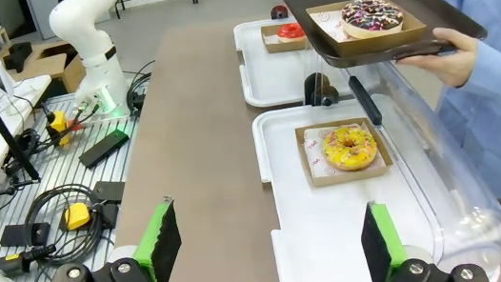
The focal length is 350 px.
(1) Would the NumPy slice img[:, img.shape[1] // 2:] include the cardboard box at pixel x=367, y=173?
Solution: Yes
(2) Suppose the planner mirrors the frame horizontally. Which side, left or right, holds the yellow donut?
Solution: Left
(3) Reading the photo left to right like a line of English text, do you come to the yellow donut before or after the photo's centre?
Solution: After
